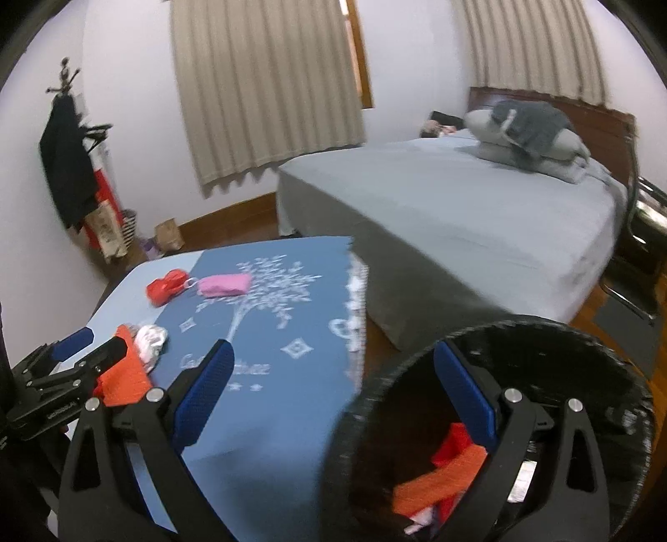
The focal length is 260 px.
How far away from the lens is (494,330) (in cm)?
24.3

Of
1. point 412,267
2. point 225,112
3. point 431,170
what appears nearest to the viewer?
point 412,267

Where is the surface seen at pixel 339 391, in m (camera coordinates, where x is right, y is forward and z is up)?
(0.005, 0.237, -0.117)

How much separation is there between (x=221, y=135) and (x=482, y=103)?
2.45 m

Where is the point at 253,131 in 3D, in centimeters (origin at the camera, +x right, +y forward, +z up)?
(-66.4, 177.7, 115.7)

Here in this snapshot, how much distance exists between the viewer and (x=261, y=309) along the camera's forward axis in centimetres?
34.9

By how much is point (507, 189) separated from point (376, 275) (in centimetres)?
60.6

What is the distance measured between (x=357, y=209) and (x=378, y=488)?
0.75m

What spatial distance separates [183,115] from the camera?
146.1 cm

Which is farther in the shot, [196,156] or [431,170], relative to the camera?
[196,156]

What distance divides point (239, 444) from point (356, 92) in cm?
251.8

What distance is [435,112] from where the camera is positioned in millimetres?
2336

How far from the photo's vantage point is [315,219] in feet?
4.05

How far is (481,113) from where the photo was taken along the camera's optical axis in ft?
3.69

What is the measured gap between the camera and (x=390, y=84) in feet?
6.77

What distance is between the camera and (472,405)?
7.0 centimetres

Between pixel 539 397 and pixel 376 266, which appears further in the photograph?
pixel 376 266

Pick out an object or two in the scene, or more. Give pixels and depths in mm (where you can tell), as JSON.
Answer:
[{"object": "black bin", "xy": [584, 346]}, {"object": "blue tree-print cloth", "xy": [267, 334], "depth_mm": 308}]
